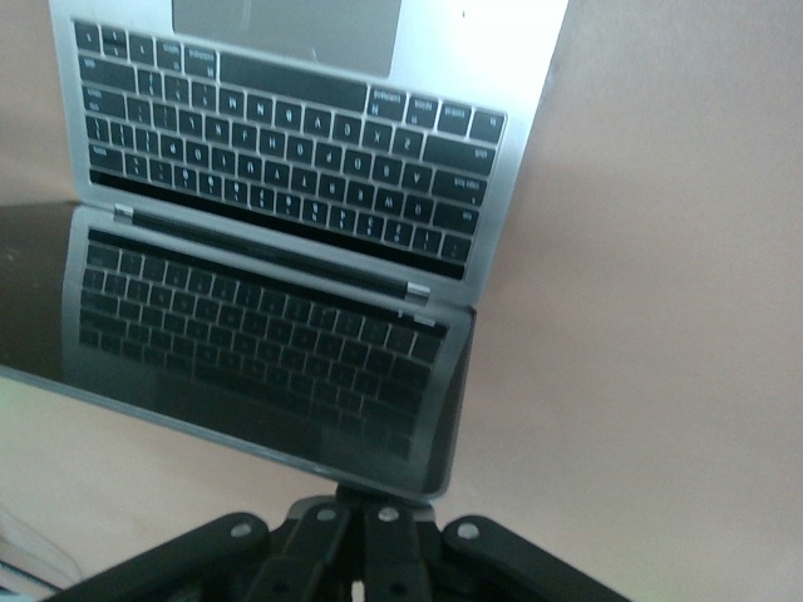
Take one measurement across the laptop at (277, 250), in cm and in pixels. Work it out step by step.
Real size ≈ 24.6 cm
Opposite edges: (69, 250), (494, 250)
Size in pixels = 494 - 69 = 425 px
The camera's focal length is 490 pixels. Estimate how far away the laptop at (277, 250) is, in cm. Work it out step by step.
Depth = focal length * real size / size in pixels = 490 * 24.6 / 425 = 28.4 cm
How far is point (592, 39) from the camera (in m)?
0.251
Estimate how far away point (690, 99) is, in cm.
25.3
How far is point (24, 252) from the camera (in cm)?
25.2
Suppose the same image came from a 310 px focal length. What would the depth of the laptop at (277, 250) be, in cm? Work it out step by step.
Depth = focal length * real size / size in pixels = 310 * 24.6 / 425 = 17.9 cm
